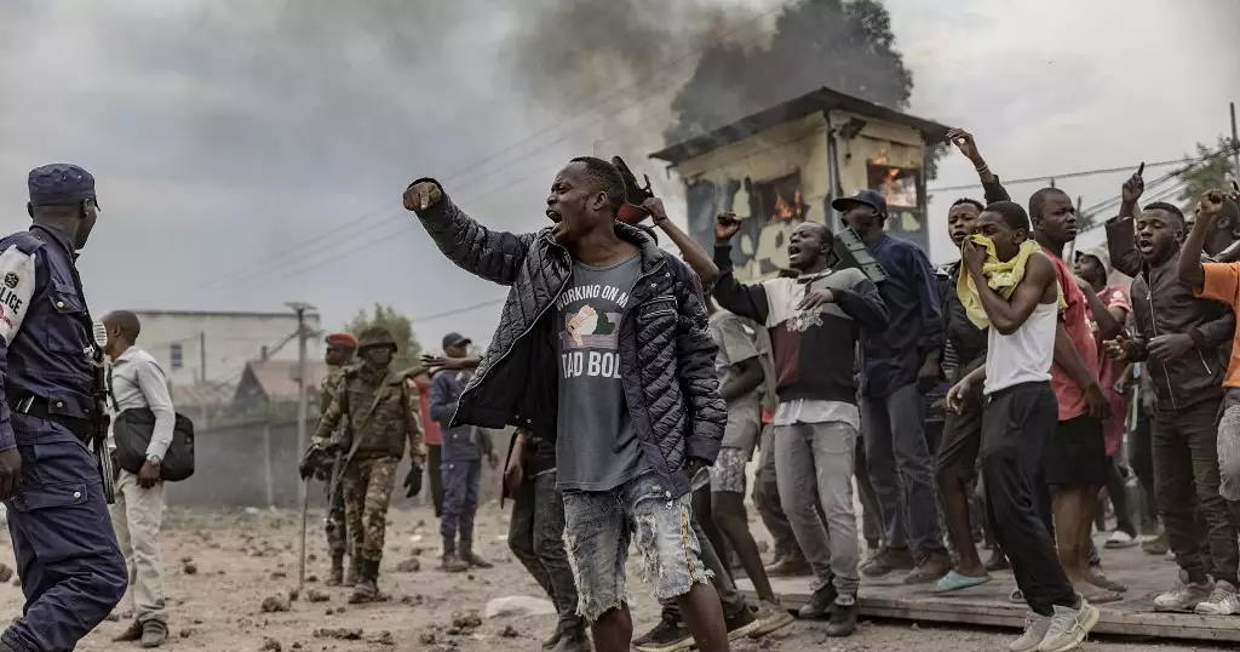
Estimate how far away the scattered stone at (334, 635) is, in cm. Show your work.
Edge pixels: (312, 632), (362, 634)
Physical size ≈ 29.4 cm
Size in pixels = √((362 - 312)² + (634 - 632)²) = 50 px
Focal length ≈ 1160 px
Distance = focal length × physical size / size in pixels = 1160 × 29.4 / 50 = 682.1 cm
